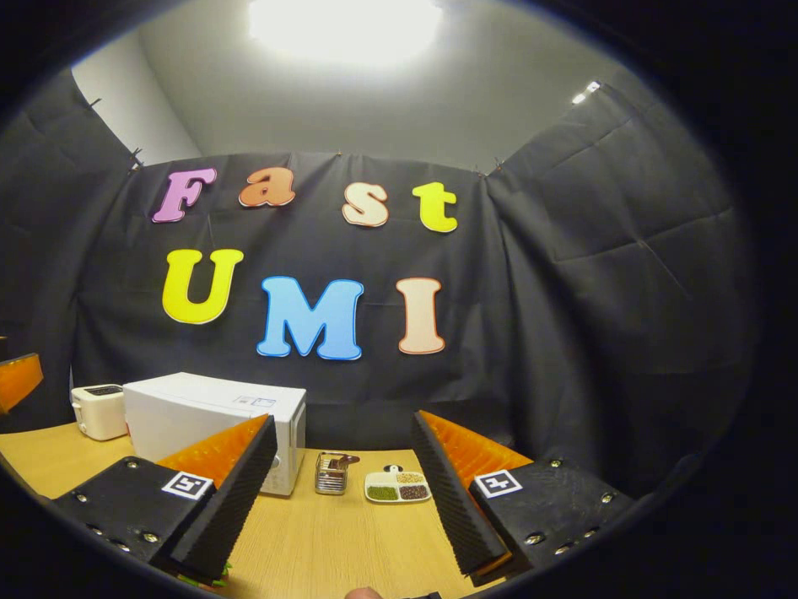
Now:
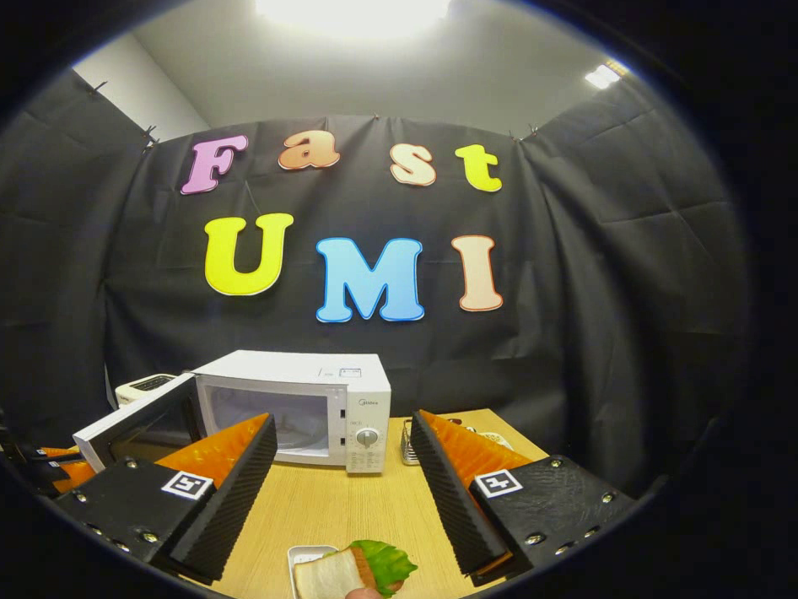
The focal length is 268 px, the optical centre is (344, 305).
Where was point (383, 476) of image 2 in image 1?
[290, 499]
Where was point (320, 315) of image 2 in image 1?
[261, 349]
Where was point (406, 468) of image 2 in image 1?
[316, 496]
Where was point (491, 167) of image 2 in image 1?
[448, 206]
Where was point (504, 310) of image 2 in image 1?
[446, 354]
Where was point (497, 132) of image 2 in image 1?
[462, 167]
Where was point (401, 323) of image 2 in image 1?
[337, 362]
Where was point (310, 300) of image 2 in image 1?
[252, 334]
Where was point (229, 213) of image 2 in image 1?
[189, 245]
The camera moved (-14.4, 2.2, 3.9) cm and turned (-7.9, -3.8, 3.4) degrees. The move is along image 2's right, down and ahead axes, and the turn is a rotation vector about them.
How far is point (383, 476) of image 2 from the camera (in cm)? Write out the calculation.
Match in image 1: (290, 499)
Lens distortion: too large to triangulate
Depth ≈ 45.0 cm
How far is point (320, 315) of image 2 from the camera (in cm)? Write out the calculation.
Match in image 1: (261, 349)
Lens distortion: too large to triangulate
Depth ≈ 84.0 cm
